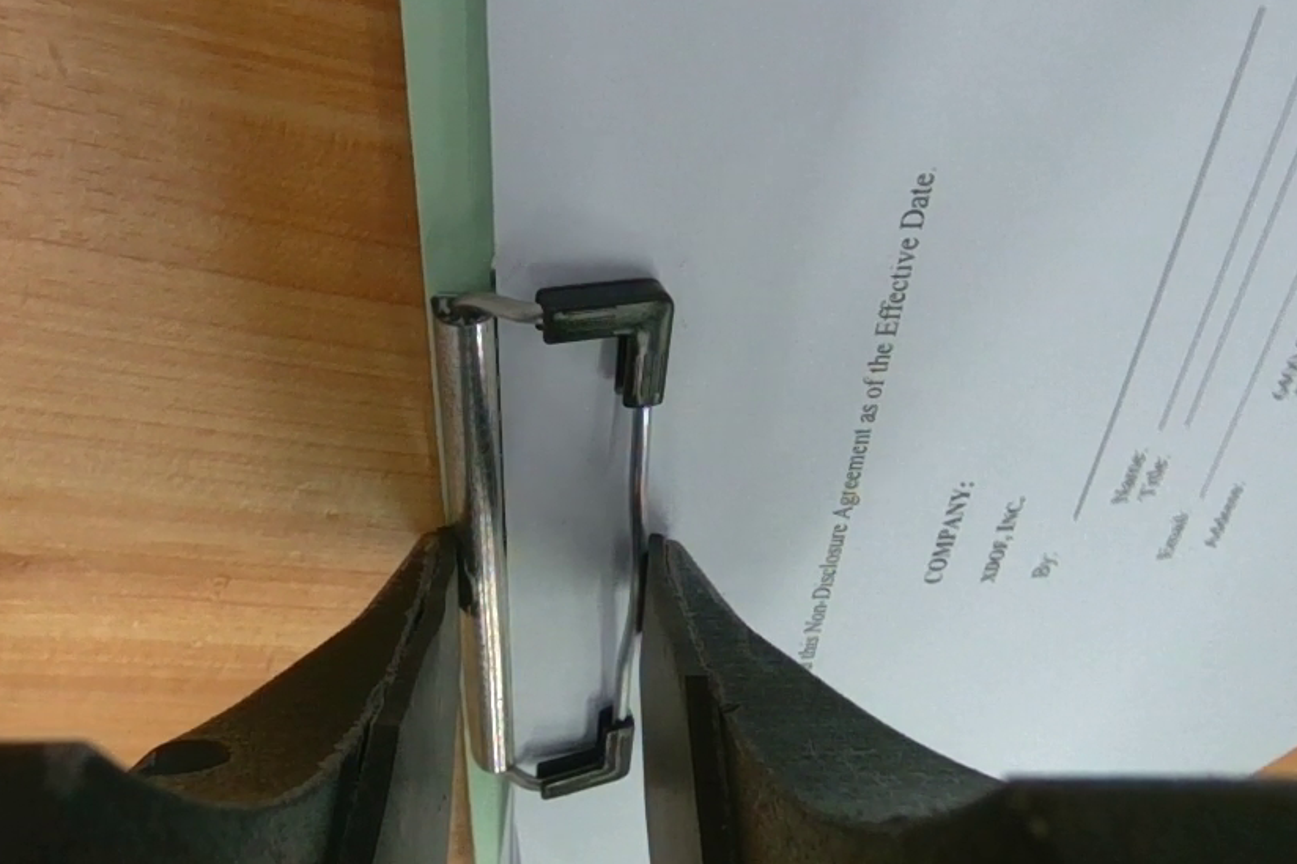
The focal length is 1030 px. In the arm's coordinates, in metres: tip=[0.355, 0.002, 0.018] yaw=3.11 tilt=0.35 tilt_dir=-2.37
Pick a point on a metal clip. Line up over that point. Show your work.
Metal clip: at (613, 310)
Going straight down, the gripper lands at: (553, 562)
Error right in the picture ≈ 0.006 m
Error up in the picture ≈ 0.044 m
Picture right, in the arm's axes = (cos(yaw), sin(yaw)) = (cos(3.11), sin(3.11)) = (-1.000, 0.032)
Picture up, in the arm's axes = (-sin(yaw), cos(yaw)) = (-0.032, -1.000)
Move = error right × picture right + error up × picture up = 0.006 × (-1.000, 0.032) + 0.044 × (-0.032, -1.000) = (-0.007, -0.044) m
Goal = tip + move = (0.355, 0.002) + (-0.007, -0.044) = (0.348, -0.042) m
Distance to move = √((-0.007)² + (-0.044)²) = 0.045 m
Lined up before moving (within 0.02 m)? 0.045 ≥ 0.02, so no
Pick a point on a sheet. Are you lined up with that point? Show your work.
Sheet: at (1053, 145)
Going straight down, the gripper lands at: (553, 562)
Error right in the picture ≈ 0.067 m
Error up in the picture ≈ 0.057 m
Picture right, in the arm's axes = (cos(yaw), sin(yaw)) = (cos(3.11), sin(3.11)) = (-1.000, 0.032)
Picture up, in the arm's axes = (-sin(yaw), cos(yaw)) = (-0.032, -1.000)
Move = error right × picture right + error up × picture up = 0.067 × (-1.000, 0.032) + 0.057 × (-0.032, -1.000) = (-0.069, -0.055) m
Goal = tip + move = (0.355, 0.002) + (-0.069, -0.055) = (0.286, -0.053) m
Distance to move = √((-0.069)² + (-0.055)²) = 0.088 m
Lined up (within 0.02 m)? 0.088 ≥ 0.02, so no
